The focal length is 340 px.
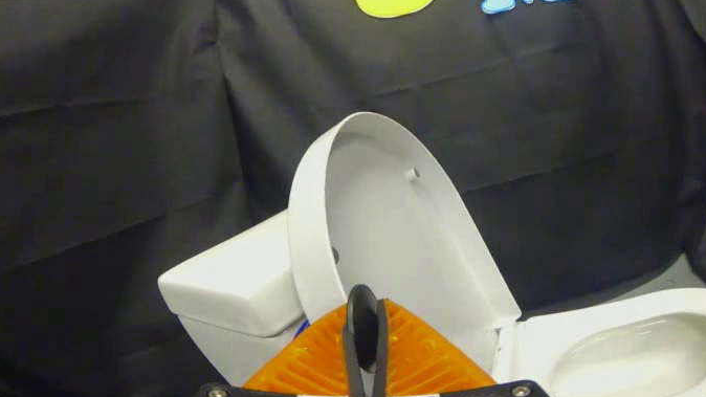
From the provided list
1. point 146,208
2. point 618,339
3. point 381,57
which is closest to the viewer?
point 618,339

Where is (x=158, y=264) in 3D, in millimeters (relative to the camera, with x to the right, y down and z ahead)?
(-505, 209, 783)

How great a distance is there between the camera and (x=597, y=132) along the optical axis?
32.77 inches

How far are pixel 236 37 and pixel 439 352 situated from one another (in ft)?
3.931

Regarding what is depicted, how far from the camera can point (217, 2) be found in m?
0.982

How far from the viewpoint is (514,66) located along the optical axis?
2.811 feet

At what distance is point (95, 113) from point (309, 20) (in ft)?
2.372

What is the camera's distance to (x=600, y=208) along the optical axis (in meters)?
0.877

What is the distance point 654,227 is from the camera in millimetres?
835

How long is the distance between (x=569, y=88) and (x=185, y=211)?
1180 millimetres

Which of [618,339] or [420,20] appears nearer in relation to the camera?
[618,339]

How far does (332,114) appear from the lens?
1.001m

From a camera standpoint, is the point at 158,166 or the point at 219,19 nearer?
the point at 158,166

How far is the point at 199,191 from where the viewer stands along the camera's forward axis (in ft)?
2.986

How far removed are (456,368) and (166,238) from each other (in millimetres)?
892

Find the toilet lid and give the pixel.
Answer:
[398, 222]

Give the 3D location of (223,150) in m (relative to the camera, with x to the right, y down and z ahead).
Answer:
(-0.395, -0.159, 0.984)

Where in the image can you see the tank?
(229, 285)

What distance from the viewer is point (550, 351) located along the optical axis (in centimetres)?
33.3
